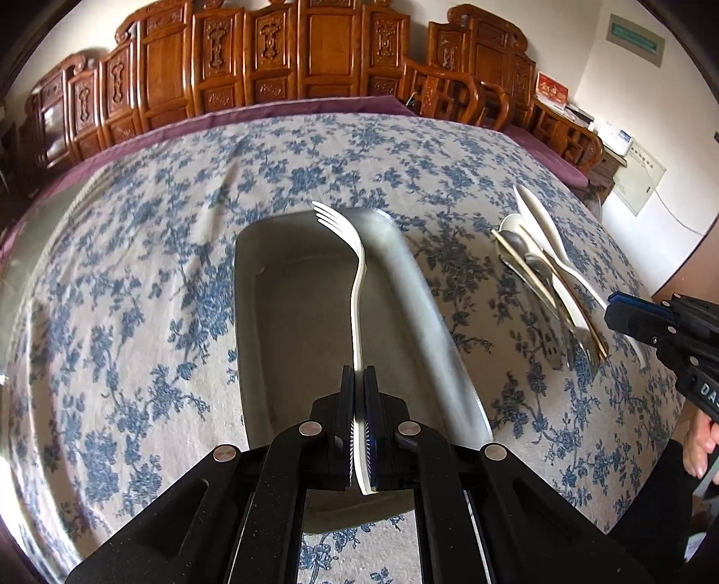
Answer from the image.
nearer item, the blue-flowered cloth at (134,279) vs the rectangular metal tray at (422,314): The rectangular metal tray
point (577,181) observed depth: 80.9 centimetres
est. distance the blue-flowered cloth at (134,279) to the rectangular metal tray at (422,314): 27.8 centimetres
